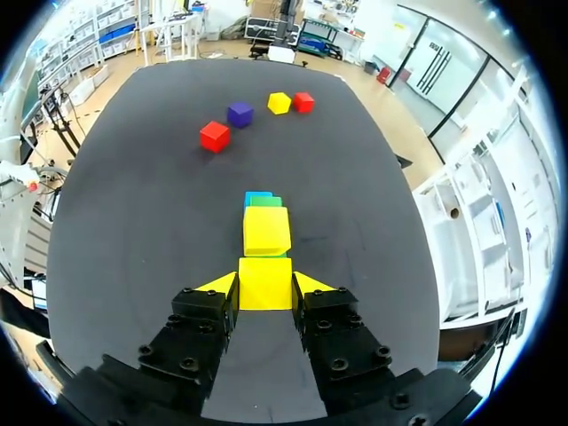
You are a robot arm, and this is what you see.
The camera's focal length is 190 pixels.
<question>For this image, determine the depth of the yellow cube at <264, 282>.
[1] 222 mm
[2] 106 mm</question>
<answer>2</answer>
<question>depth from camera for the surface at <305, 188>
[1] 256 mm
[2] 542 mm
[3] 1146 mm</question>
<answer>1</answer>
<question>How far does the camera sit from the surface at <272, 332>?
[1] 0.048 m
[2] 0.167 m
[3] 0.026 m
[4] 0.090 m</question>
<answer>2</answer>
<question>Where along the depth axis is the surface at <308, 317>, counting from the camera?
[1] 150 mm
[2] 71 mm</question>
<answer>2</answer>
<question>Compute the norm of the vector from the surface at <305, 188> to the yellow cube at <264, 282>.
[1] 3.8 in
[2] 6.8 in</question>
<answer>2</answer>
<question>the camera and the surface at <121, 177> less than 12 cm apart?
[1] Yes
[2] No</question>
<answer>2</answer>
